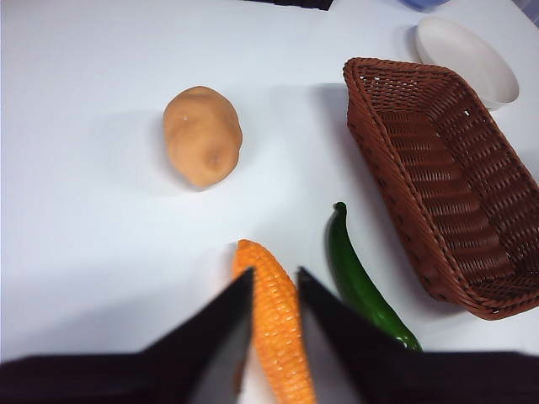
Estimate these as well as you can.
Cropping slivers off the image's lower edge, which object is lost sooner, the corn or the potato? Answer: the corn
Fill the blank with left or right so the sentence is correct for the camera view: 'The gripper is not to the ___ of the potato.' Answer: left
